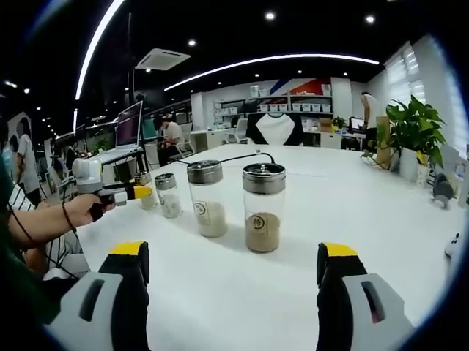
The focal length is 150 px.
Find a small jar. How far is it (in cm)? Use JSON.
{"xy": [262, 178], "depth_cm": 16.7}
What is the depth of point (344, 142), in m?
2.50
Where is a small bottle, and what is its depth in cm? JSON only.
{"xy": [165, 182], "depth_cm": 28.3}
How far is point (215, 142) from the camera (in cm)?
364.9
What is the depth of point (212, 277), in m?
0.17
